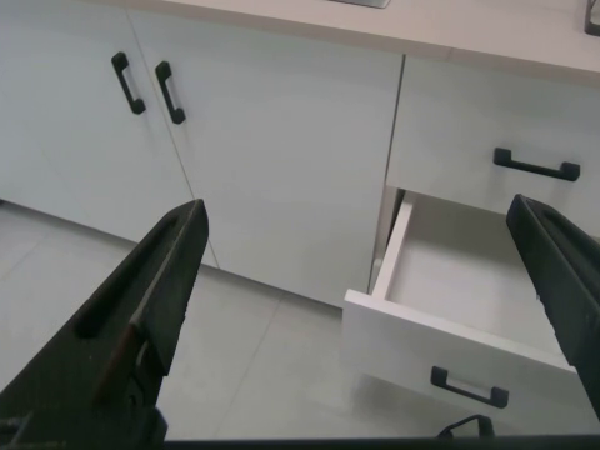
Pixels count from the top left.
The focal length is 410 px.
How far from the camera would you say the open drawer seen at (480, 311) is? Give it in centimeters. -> Around 68cm
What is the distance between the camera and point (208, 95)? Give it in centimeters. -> Around 63cm
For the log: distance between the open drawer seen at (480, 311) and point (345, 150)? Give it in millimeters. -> Around 357mm
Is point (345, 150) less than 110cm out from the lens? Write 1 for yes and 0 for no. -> 1
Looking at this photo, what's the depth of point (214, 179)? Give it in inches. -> Around 31in
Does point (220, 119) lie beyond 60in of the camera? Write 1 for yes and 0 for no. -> 0
